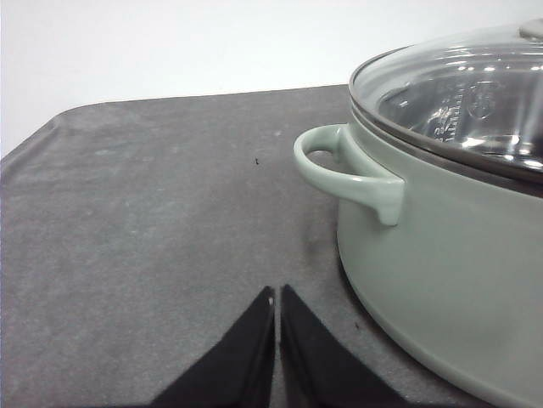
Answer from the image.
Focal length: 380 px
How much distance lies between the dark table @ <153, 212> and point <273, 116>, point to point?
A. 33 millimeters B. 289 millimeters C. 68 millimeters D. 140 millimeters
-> B
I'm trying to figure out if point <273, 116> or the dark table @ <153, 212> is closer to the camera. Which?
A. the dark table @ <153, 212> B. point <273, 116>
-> A
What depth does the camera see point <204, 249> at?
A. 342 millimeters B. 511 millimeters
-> A
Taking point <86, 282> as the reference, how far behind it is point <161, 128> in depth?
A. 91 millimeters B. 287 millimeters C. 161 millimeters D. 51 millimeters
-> B
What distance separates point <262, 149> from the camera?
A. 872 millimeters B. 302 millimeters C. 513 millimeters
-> C
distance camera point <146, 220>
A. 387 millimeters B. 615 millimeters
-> A
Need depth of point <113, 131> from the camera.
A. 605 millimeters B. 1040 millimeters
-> A
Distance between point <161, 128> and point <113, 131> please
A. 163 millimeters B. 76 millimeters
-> B
